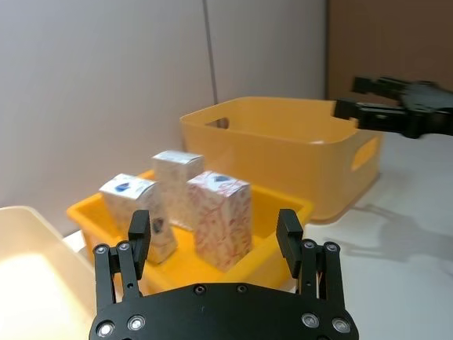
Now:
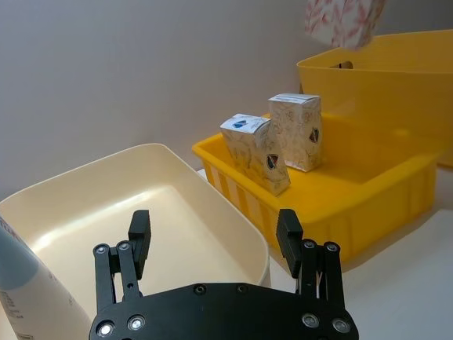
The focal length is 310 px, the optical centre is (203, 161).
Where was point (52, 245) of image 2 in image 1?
out of view
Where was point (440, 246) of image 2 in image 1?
hidden
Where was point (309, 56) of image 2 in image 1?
[191, 112]
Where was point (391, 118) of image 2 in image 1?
[265, 177]
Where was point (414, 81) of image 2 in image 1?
[282, 147]
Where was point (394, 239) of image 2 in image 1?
hidden
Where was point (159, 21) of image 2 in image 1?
[29, 66]
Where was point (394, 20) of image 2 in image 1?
[261, 86]
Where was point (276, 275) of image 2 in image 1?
out of view
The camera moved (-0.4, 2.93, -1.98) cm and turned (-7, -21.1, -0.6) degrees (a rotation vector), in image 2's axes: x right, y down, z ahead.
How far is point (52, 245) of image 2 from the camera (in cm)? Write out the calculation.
Match in image 1: out of view, so can't triangulate
Depth by eye ≈ 42.5 cm
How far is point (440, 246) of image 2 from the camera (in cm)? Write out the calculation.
Match in image 1: hidden, so can't triangulate
Depth by eye ≈ 26.6 cm
